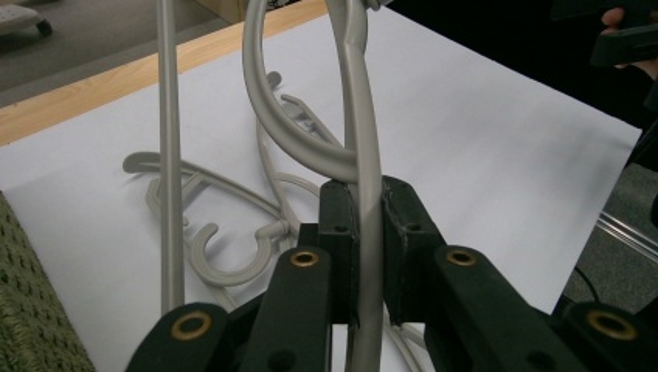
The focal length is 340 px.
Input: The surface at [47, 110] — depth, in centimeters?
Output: I'd estimate 40.6 cm.
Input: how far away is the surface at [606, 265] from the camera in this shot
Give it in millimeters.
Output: About 1016 mm from the camera.
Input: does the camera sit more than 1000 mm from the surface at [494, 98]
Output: no
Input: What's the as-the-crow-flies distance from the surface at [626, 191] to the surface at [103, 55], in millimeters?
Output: They're about 2112 mm apart.
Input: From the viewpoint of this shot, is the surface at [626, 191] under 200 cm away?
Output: yes
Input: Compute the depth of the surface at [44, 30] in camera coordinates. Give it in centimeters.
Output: The surface at [44, 30] sits about 146.0 cm away.
